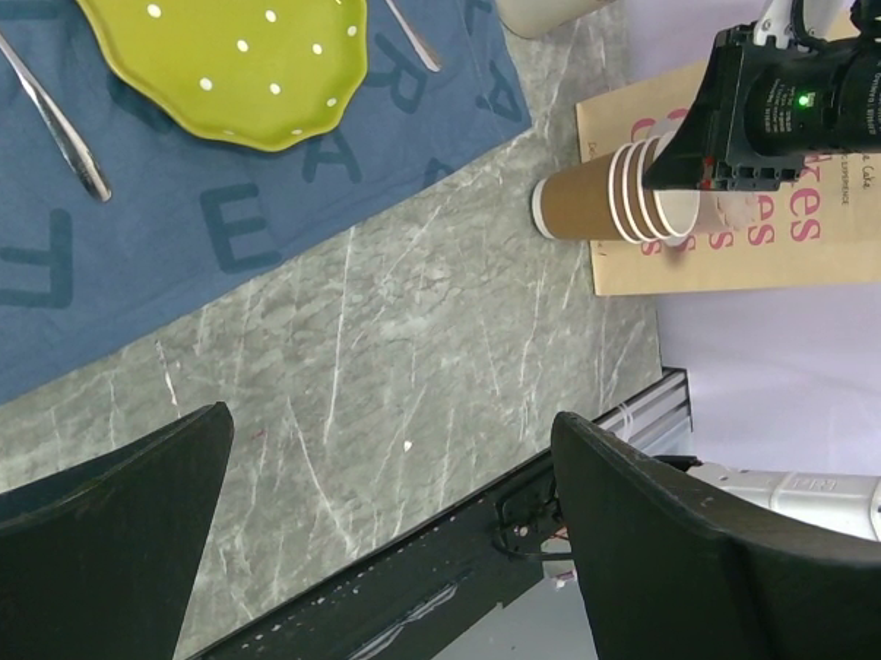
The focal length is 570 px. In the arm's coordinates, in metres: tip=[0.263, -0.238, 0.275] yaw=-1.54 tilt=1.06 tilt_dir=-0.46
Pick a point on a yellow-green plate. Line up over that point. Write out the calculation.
Yellow-green plate: pixel (253, 72)
Spot straight below the gripper: (128, 377)
Error right in the picture ≈ 0.069 m
Error up in the picture ≈ 0.203 m
Picture right, in the arm's axes = (cos(yaw), sin(yaw)) = (cos(-1.54), sin(-1.54)) = (0.031, -1.000)
Picture up, in the arm's axes = (-sin(yaw), cos(yaw)) = (1.000, 0.031)
Move = error right * picture right + error up * picture up = 0.069 * (0.031, -1.000) + 0.203 * (1.000, 0.031) = (0.205, -0.063) m
Target = tip + move = (0.263, -0.238) + (0.205, -0.063) = (0.468, -0.301) m
Distance to move = sqrt(0.205^2 + (-0.063)^2) = 0.214 m
Lined up to begin with (within 0.02 m)? 0.214 >= 0.02, so no
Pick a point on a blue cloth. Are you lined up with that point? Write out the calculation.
Blue cloth: pixel (60, 276)
Spot straight below the gripper: (128, 377)
Error right in the picture ≈ -0.038 m
Error up in the picture ≈ 0.058 m
Picture right, in the arm's axes = (cos(yaw), sin(yaw)) = (cos(-1.54), sin(-1.54)) = (0.031, -1.000)
Picture up, in the arm's axes = (-sin(yaw), cos(yaw)) = (1.000, 0.031)
Move = error right * picture right + error up * picture up = -0.038 * (0.031, -1.000) + 0.058 * (1.000, 0.031) = (0.057, 0.040) m
Target = tip + move = (0.263, -0.238) + (0.057, 0.040) = (0.320, -0.198) m
Distance to move = sqrt(0.057^2 + 0.040^2) = 0.070 m
Lined up (within 0.02 m)? 0.070 >= 0.02, so no
